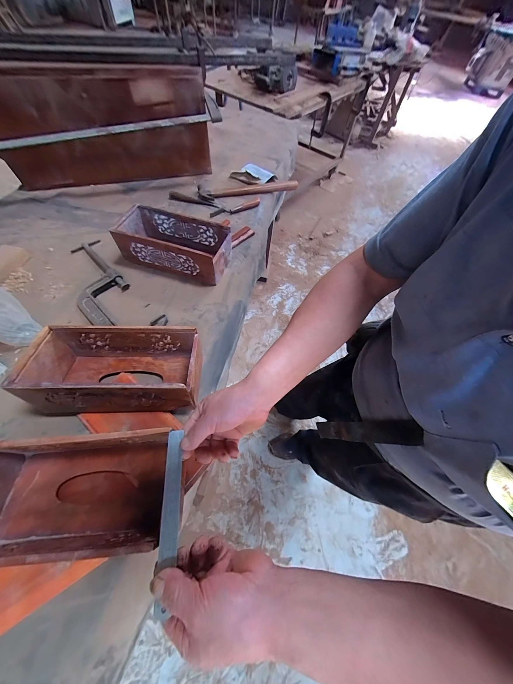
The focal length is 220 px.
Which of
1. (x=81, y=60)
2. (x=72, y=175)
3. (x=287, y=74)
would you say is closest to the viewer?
(x=81, y=60)

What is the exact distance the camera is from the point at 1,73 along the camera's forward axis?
54.6cm

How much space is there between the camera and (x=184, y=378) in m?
0.45

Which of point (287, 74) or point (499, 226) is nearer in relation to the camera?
point (499, 226)

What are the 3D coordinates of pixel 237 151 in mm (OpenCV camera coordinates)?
(-85, -854, 999)

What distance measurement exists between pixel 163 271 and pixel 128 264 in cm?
10.2

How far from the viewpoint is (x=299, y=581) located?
0.700 feet

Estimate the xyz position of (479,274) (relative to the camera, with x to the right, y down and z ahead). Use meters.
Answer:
(0.177, -0.054, 0.177)

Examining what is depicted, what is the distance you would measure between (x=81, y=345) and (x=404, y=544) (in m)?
1.44

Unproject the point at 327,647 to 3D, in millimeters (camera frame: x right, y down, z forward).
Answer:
(56, 242, 176)

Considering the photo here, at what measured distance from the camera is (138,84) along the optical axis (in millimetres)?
641

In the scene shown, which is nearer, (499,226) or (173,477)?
(499,226)

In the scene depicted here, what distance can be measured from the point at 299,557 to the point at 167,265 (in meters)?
1.22

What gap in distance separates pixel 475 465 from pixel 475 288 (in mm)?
139

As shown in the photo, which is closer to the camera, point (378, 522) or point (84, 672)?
point (84, 672)

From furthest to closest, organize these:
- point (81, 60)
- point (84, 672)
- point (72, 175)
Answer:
point (72, 175)
point (81, 60)
point (84, 672)

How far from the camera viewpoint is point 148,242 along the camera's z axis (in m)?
0.52

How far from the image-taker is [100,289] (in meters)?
0.55

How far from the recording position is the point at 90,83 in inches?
23.58

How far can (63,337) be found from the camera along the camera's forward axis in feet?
1.34

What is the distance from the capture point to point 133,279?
0.57m

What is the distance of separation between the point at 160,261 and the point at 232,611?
0.62 m

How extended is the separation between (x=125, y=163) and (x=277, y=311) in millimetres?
1075
